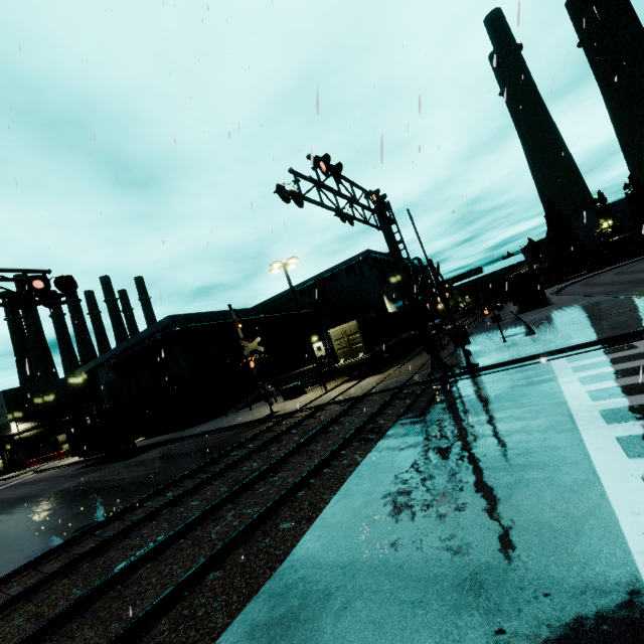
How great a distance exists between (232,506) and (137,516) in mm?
4071

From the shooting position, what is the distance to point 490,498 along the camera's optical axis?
5.16 m

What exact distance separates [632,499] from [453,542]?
92.1 inches

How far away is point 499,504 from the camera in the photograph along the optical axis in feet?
16.2

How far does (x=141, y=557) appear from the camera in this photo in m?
6.57

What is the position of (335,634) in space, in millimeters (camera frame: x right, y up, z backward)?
(155, -3574, -3684)

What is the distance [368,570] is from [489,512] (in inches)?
78.2

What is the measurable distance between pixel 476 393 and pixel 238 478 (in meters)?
8.46

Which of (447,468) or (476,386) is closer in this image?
(447,468)

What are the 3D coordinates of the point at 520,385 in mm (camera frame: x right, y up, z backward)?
(6326, -2034, -10250)

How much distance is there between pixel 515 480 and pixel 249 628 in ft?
15.0

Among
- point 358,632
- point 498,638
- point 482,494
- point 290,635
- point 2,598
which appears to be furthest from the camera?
point 2,598

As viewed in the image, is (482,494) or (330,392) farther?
(330,392)

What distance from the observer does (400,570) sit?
4.31 meters

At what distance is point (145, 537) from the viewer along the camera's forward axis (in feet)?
26.9

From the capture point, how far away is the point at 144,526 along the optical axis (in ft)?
29.1

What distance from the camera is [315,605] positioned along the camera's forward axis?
13.8ft

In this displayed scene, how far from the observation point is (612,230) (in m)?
70.1

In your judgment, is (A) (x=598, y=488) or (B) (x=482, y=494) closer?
(A) (x=598, y=488)

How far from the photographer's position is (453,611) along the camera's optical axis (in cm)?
348

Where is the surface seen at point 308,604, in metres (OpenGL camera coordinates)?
(-0.18, -3.74, -4.27)

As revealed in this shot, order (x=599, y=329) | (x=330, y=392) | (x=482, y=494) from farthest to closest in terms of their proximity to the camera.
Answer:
(x=330, y=392)
(x=599, y=329)
(x=482, y=494)

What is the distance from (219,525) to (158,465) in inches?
516
